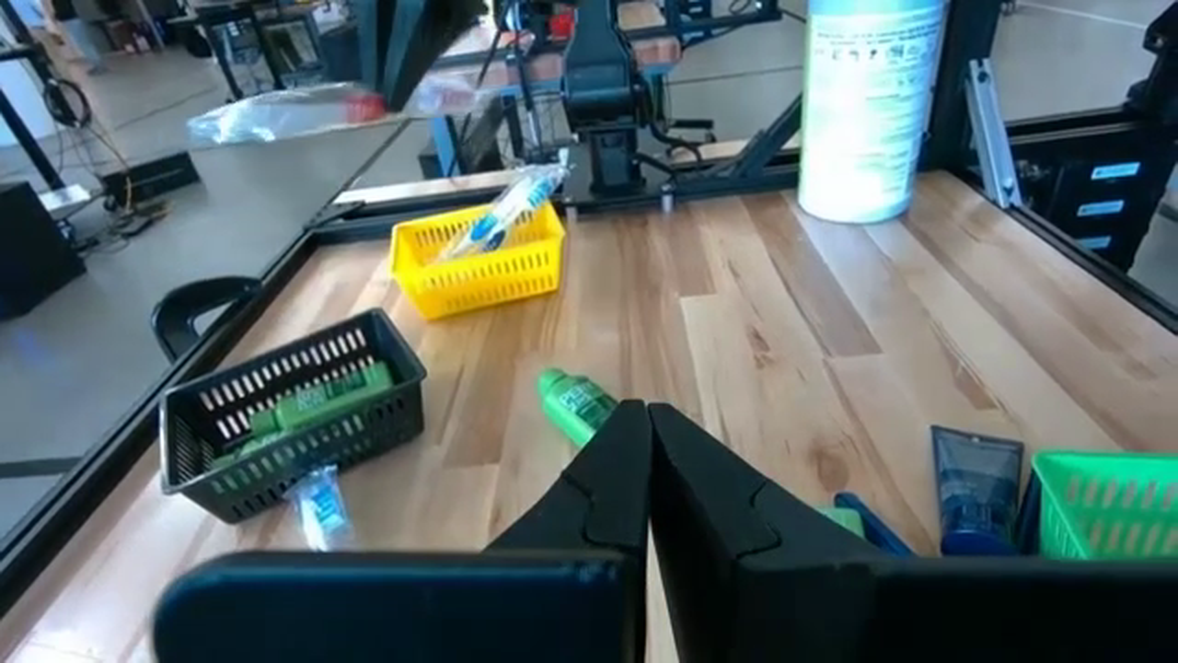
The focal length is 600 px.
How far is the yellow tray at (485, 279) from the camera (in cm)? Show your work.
True span ≈ 14.9 cm
Edges: (392, 277), (564, 236)
Span in pixels = √((564 − 392)² + (277 − 236)²) = 177 px
Distance = focal length × true span ÷ span in pixels = 600 × 14.9 ÷ 177 = 50.5 cm
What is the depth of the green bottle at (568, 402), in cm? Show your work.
True span ≈ 3.6 cm
Edges: (551, 420), (590, 381)
Span in pixels = √((590 − 551)² + (420 − 381)²) = 55 px
Distance = focal length × true span ÷ span in pixels = 600 × 3.6 ÷ 55 = 39.3 cm
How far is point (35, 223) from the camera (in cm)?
279.3
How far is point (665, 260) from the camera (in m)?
0.573
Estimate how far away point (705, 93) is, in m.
3.659
